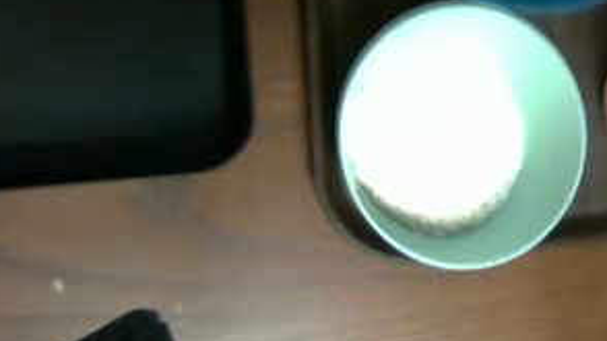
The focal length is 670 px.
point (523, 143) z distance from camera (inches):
13
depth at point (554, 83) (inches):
12
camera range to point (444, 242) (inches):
13
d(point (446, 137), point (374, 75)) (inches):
2
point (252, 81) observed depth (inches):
13
